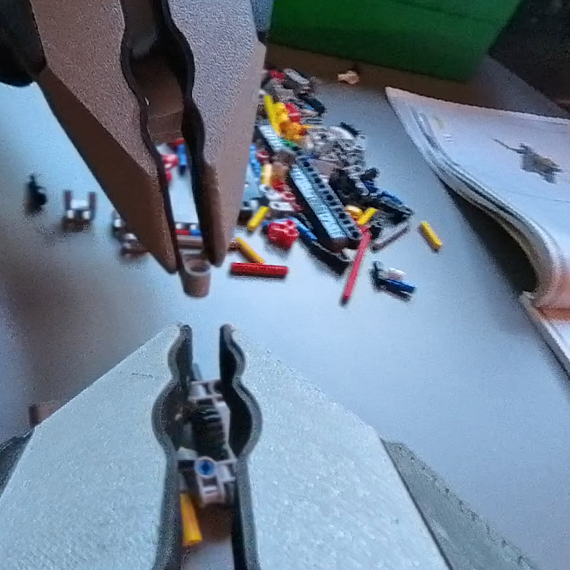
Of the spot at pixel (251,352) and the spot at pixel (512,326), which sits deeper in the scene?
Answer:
The spot at pixel (512,326)
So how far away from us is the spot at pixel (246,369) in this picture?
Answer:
11.3 centimetres
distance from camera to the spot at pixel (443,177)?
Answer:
43.5 centimetres
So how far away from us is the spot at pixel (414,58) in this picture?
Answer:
57.3 centimetres
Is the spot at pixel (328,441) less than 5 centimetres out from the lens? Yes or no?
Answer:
No
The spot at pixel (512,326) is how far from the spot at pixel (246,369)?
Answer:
25.1 centimetres
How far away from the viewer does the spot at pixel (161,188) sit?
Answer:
15.7 centimetres
